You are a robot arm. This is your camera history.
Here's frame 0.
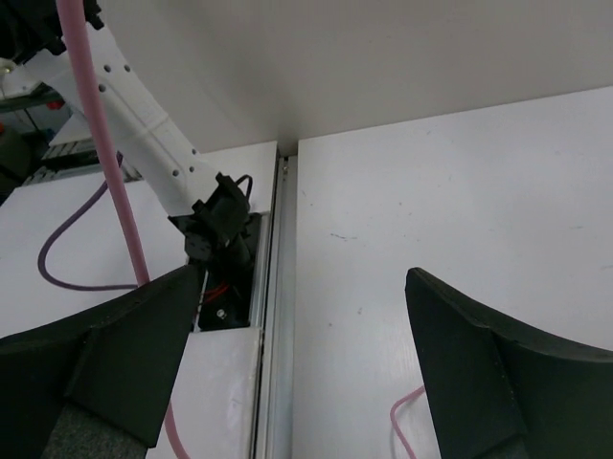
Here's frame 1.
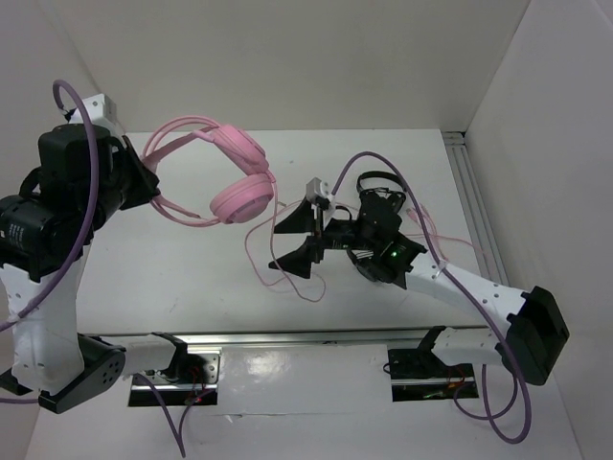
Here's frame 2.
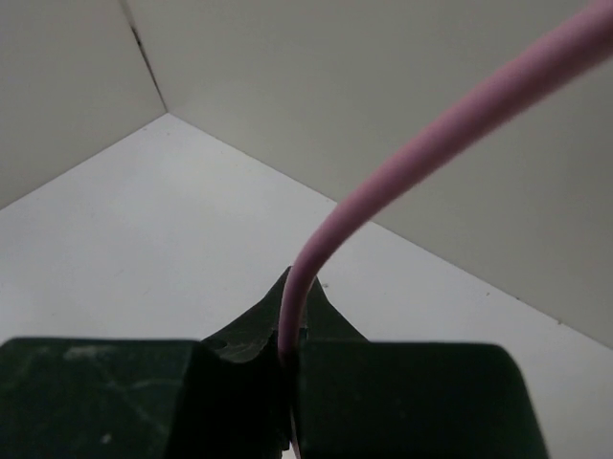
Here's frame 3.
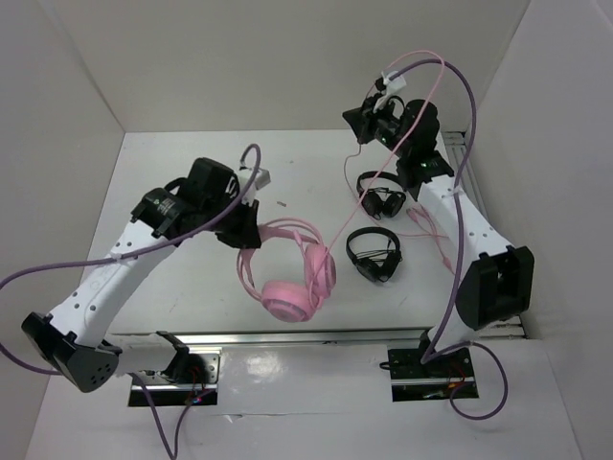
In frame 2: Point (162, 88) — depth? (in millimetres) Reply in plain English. Its depth is about 811 millimetres.
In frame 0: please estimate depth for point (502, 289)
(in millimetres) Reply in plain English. 445 millimetres or so.
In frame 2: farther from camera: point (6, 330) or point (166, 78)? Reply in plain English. Farther: point (166, 78)
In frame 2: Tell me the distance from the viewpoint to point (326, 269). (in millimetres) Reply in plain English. It's about 570 millimetres away.
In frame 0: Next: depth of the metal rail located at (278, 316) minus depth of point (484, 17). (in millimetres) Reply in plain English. Something like -101 millimetres.
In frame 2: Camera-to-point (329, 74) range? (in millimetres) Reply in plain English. Approximately 478 millimetres.
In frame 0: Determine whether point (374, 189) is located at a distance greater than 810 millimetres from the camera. No.
